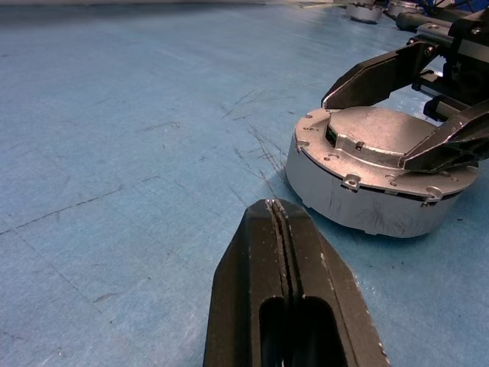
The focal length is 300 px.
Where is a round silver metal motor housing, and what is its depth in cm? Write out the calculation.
Location: (344, 172)
Endpoints: (291, 142), (457, 196)
Span in pixels = sqrt((457 - 291)^2 + (196 - 142)^2) = 175 px
Real span: about 8.4 cm
Distance = focal length * real span / span in pixels = 300 * 8.4 / 175 = 14.4 cm
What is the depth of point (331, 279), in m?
0.064
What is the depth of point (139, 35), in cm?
39.7
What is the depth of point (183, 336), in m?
0.111
